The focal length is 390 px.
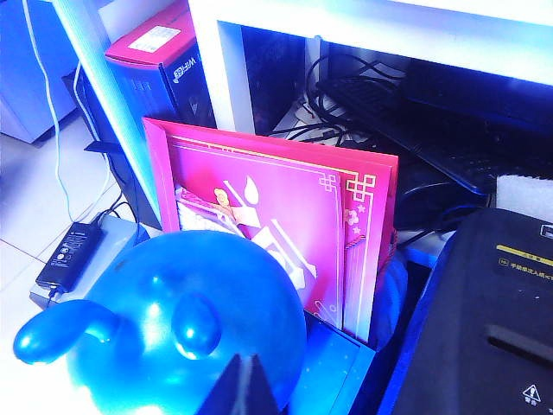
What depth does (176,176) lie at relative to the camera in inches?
24.40

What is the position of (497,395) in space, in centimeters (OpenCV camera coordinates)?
(17.6, 15.4, 32.1)

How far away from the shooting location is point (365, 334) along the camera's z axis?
1.714ft

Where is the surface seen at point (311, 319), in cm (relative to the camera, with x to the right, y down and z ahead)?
(4.3, 16.1, 55.9)

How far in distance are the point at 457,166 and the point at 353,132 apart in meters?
0.255

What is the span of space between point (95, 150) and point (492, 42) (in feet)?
2.297

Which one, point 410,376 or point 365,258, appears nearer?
point 410,376

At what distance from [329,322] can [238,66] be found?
0.389 metres

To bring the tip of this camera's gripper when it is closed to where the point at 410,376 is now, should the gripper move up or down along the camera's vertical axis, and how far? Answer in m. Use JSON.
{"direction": "down", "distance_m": 0.108}

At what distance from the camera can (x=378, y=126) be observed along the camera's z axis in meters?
0.707

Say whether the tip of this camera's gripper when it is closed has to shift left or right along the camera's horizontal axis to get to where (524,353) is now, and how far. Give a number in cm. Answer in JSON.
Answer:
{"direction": "right", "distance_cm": 21.8}

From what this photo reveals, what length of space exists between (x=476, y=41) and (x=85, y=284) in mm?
811

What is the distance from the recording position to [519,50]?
0.353 m

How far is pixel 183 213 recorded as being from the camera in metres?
0.642

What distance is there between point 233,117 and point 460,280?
39.1cm

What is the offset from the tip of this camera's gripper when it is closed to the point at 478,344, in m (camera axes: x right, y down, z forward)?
(0.183, 0.085, 0.253)

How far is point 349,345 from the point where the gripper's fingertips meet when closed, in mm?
472

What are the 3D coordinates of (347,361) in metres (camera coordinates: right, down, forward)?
(0.087, 0.205, 0.519)

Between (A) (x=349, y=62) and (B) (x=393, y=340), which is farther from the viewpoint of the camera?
(A) (x=349, y=62)

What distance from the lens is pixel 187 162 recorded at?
593 millimetres

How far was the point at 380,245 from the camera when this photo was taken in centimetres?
46.3

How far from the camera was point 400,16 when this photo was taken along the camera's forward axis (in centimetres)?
38.1

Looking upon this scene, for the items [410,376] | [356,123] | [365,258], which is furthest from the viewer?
[356,123]

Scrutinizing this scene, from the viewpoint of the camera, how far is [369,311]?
0.505 m

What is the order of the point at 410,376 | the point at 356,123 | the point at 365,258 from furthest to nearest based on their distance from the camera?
1. the point at 356,123
2. the point at 365,258
3. the point at 410,376

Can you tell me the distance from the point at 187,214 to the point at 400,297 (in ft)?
1.157
